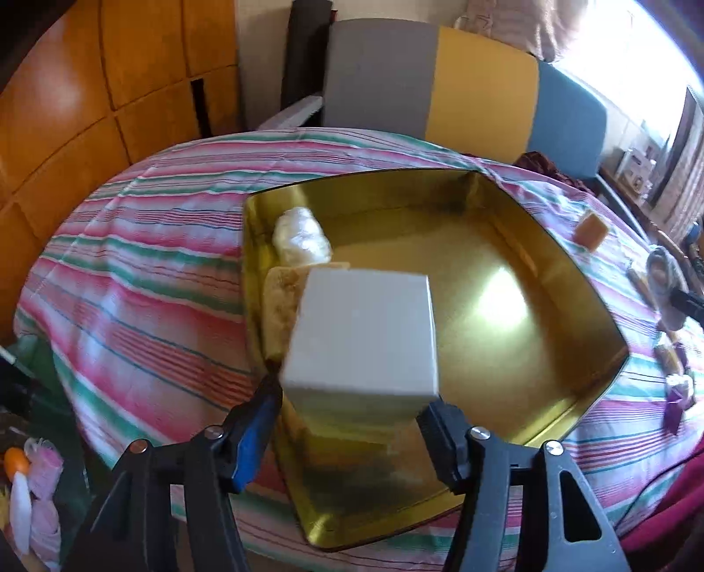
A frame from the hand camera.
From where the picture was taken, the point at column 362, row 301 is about 9.8cm away.
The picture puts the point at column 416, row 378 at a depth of 7.9cm.
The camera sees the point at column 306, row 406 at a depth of 9.6cm.
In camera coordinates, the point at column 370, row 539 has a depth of 8.3cm.
